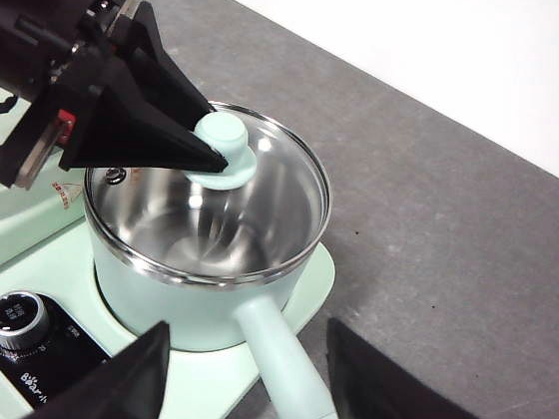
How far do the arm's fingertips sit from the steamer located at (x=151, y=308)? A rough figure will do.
16 cm.
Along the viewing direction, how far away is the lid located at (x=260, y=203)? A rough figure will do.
Depth: 34 cm.
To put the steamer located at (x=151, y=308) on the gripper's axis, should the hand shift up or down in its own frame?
Move the gripper down.
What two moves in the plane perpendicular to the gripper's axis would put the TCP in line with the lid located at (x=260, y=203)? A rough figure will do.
Move 1 cm to the right and 3 cm down.
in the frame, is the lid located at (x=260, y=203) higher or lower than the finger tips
The lid located at (x=260, y=203) is higher in the frame.
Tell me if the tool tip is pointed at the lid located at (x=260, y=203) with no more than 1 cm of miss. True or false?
false
